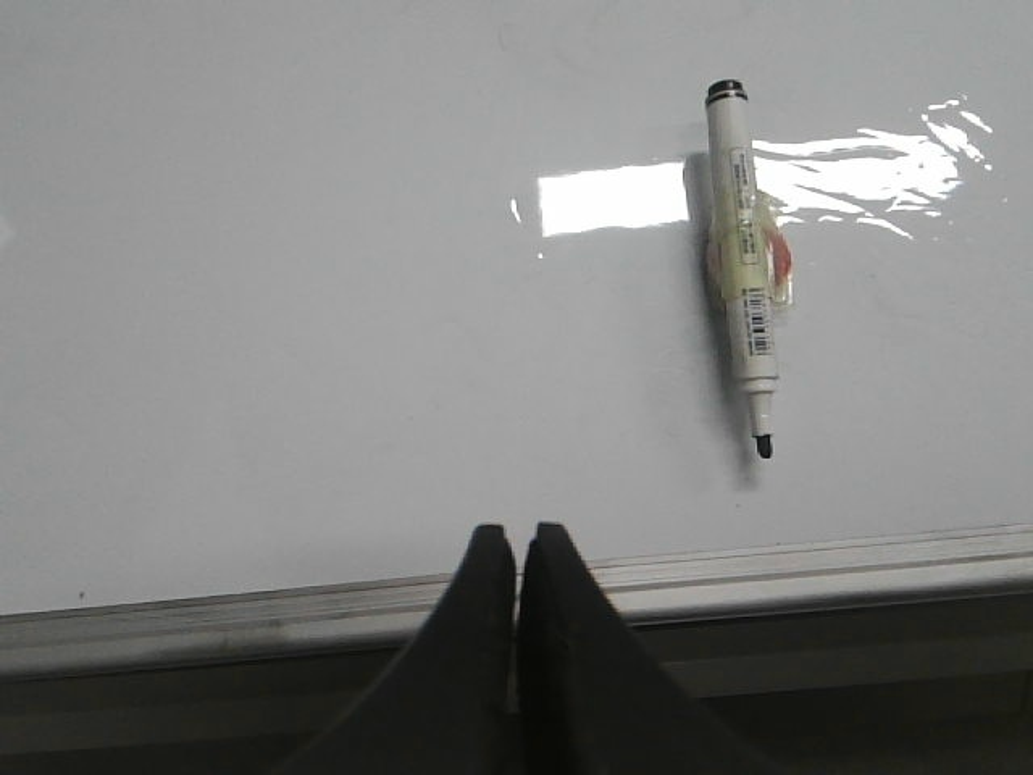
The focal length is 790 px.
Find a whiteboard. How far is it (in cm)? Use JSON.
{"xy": [352, 297], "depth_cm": 30.4}
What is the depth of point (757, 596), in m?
0.265
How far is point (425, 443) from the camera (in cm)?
28.6
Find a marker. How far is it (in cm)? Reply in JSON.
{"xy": [736, 233], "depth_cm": 28.3}
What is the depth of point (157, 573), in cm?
27.5
